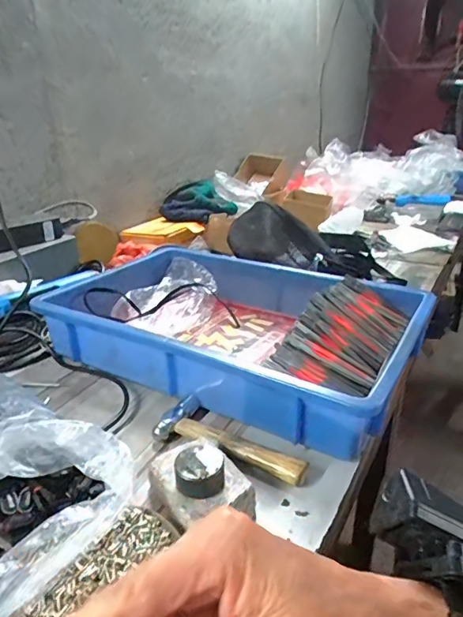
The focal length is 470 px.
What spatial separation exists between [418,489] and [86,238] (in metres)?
0.695

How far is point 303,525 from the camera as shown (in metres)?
0.366

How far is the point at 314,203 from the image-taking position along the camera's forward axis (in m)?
1.163

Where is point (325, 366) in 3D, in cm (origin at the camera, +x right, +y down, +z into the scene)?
(9.8, 6.1, 48.9)

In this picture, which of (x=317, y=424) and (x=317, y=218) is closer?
(x=317, y=424)

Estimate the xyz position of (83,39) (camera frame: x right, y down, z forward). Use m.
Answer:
(-0.256, -0.467, 0.811)

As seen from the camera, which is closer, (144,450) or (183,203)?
(144,450)

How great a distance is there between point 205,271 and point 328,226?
367 mm

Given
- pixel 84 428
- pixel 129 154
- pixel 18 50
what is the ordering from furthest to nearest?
pixel 129 154 > pixel 18 50 > pixel 84 428

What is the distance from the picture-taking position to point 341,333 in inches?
20.02

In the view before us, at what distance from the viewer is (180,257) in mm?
785

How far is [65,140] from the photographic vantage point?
0.857 metres

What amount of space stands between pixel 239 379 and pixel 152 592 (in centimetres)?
30.3

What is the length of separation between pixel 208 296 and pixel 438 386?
1341 millimetres

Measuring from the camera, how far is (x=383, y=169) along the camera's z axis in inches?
55.89

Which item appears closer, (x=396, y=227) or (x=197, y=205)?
(x=197, y=205)

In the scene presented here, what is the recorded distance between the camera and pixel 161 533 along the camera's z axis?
1.113 ft

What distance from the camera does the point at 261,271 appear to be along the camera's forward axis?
725 millimetres

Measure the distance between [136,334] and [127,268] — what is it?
26.9cm

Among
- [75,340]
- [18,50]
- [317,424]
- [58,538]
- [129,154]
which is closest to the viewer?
[58,538]

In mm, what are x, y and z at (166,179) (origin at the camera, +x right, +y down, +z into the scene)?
(-153, -304, 1102)

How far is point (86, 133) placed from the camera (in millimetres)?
881

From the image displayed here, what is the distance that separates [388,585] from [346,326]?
0.338m
